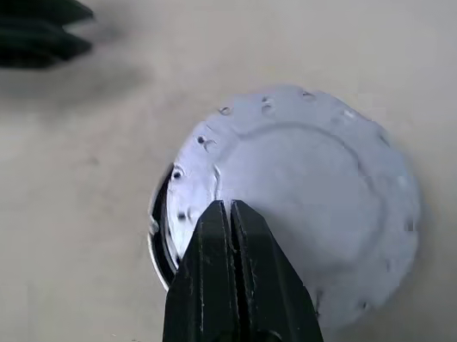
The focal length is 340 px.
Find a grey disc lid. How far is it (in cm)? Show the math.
Position in the image: (287, 149)
Edges: (180, 152), (416, 247)
Size in the image = √((416 - 180)² + (247 - 152)²) = 254 px
True size ≈ 7.7 cm
Depth = focal length × true size / size in the image = 340 × 7.7 / 254 = 10.3 cm
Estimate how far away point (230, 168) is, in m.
0.109
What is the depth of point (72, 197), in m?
0.194
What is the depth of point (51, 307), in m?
0.169
